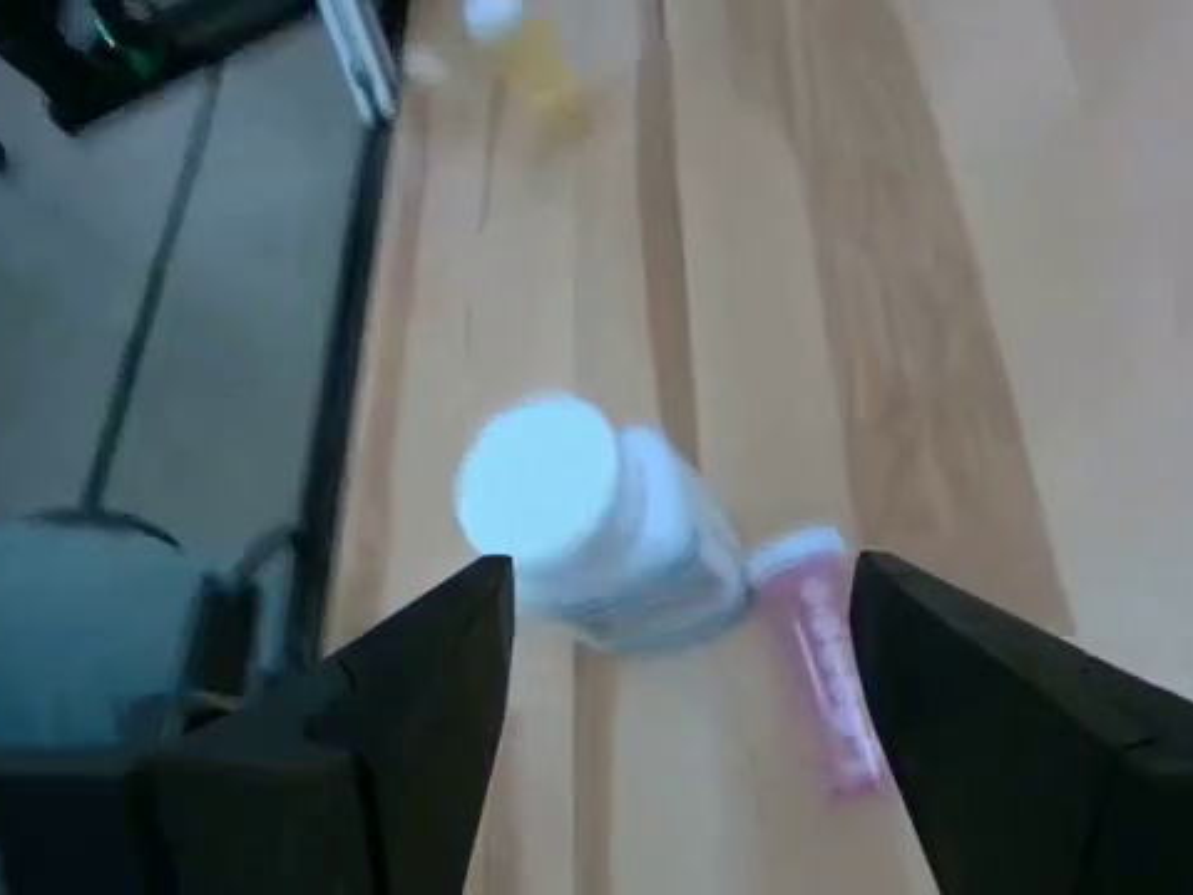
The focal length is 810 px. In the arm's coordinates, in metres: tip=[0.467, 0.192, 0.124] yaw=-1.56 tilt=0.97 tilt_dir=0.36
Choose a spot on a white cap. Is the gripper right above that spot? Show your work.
White cap: at (538, 473)
Spot straight below the gripper: (865, 739)
Offset right in the image ≈ -0.045 m
Offset up in the image ≈ 0.043 m
Image right, in the arm's axes = (cos(yaw), sin(yaw)) = (cos(-1.56), sin(-1.56)) = (0.011, -1.000)
Image up, in the arm's axes = (-sin(yaw), cos(yaw)) = (1.000, 0.011)
Move = offset right × image right + offset up × image up = -0.045 × (0.011, -1.000) + 0.043 × (1.000, 0.011) = (0.043, 0.045) m
Goal = tip + move = (0.467, 0.192) + (0.043, 0.045) = (0.510, 0.237) m
Length of the move = √(0.043² + 0.045²) = 0.062 m
Lined up (within 0.02 m)? 0.062 ≥ 0.02, so no
